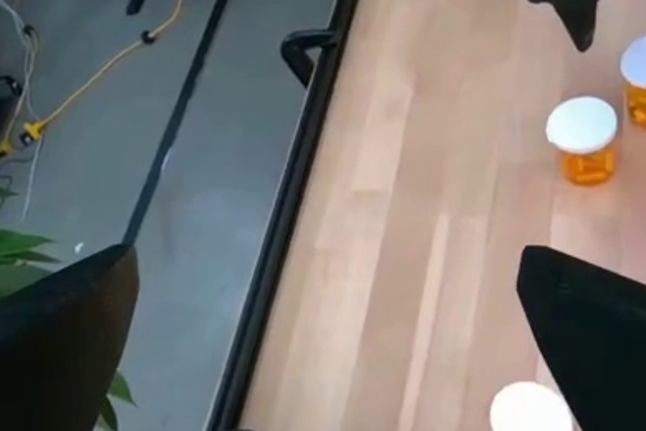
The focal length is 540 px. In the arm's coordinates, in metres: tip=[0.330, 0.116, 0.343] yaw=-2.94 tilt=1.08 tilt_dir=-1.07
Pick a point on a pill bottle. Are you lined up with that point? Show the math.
Pill bottle: pixel (582, 120)
Spot straight below the gripper: below the picture
Error right in the picture ≈ 0.105 m
Error up in the picture ≈ 0.223 m
Picture right, in the arm's axes = (cos(yaw), sin(yaw)) = (cos(-2.94), sin(-2.94)) = (-0.980, -0.200)
Picture up, in the arm's axes = (-sin(yaw), cos(yaw)) = (0.200, -0.980)
Move = error right · picture right + error up · picture up = 0.105 · (-0.980, -0.200) + 0.223 · (0.200, -0.980) = (-0.058, -0.240) m
Goal = tip + move = (0.330, 0.116) + (-0.058, -0.240) = (0.272, -0.124) m
Length of the move = √((-0.058)² + (-0.240)²) = 0.247 m
Lined up (within 0.02 m)? 0.247 ≥ 0.02, so no
